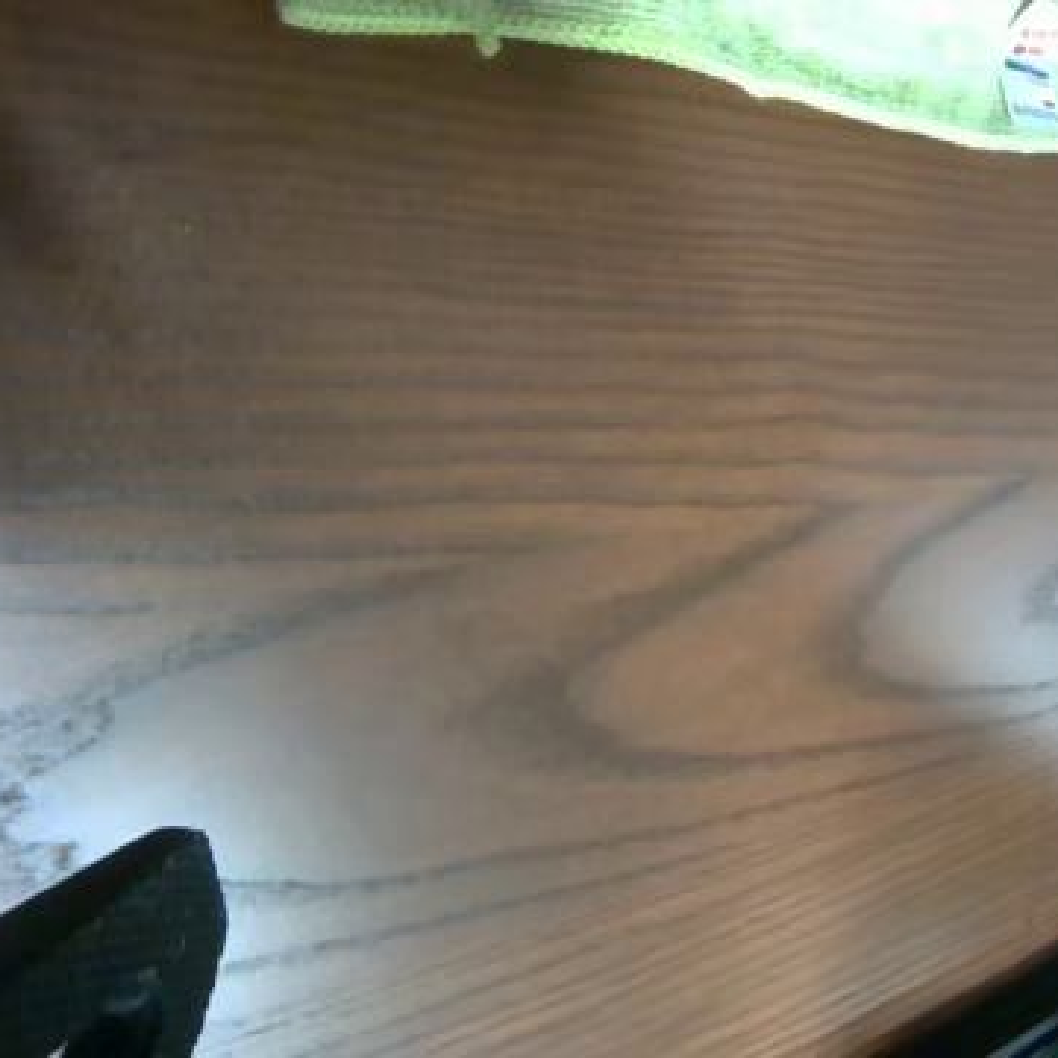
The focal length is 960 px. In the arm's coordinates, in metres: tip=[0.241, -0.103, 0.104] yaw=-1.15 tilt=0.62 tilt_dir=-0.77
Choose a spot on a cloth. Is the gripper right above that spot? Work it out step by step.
Cloth: pixel (1000, 74)
Going straight down, the gripper lands at: (310, 580)
Error right in the image ≈ 0.188 m
Error up in the image ≈ 0.115 m
Image right, in the arm's axes = (cos(yaw), sin(yaw)) = (cos(-1.15), sin(-1.15)) = (0.408, -0.913)
Image up, in the arm's axes = (-sin(yaw), cos(yaw)) = (0.913, 0.408)
Move = error right · image right + error up · image up = 0.188 · (0.408, -0.913) + 0.115 · (0.913, 0.408) = (0.182, -0.125) m
Target = tip + move = (0.241, -0.103) + (0.182, -0.125) = (0.423, -0.228) m
Distance to move = √(0.182² + (-0.125)²) = 0.221 m
Lined up (within 0.02 m)? 0.221 ≥ 0.02, so no
